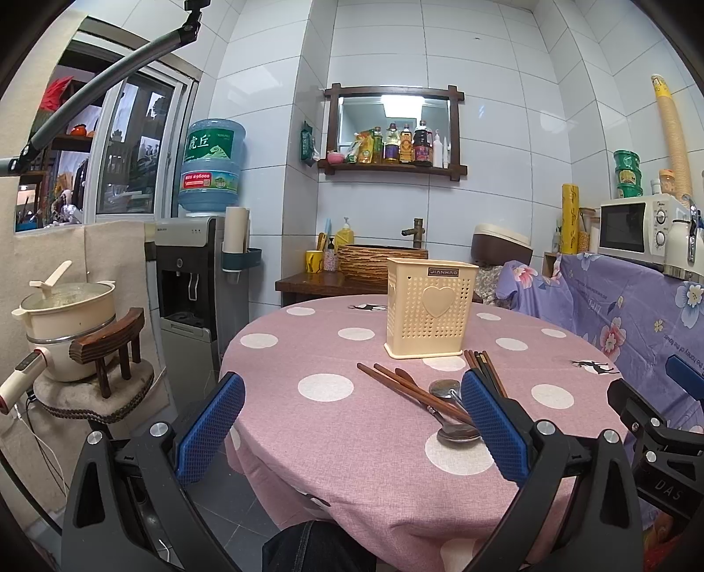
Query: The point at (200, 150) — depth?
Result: around 797 mm
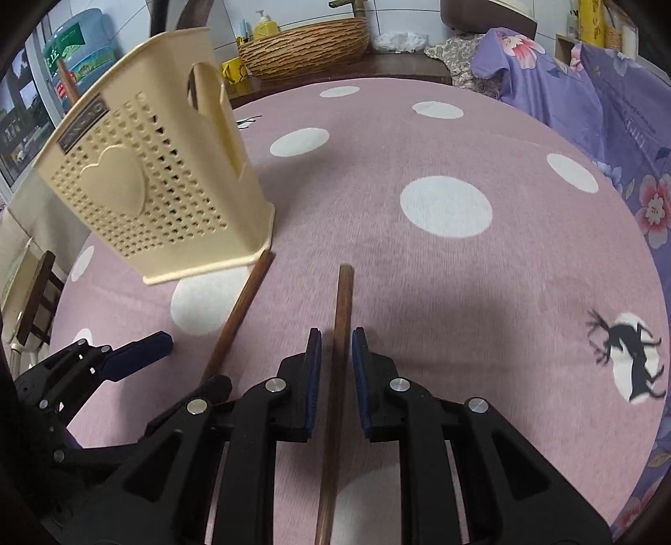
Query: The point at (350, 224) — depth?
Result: around 179 mm
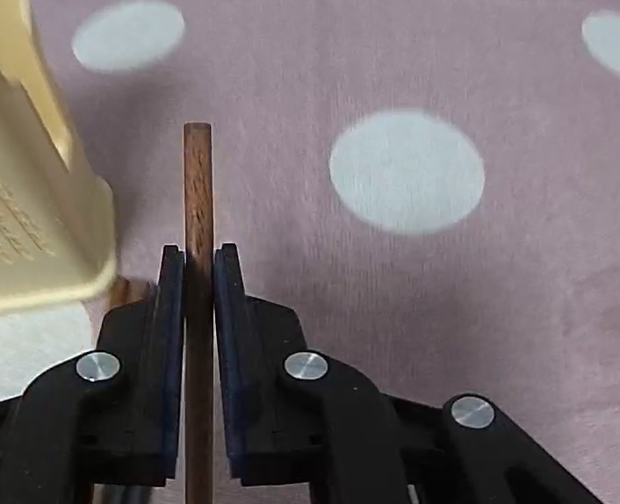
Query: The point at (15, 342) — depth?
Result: around 197 mm
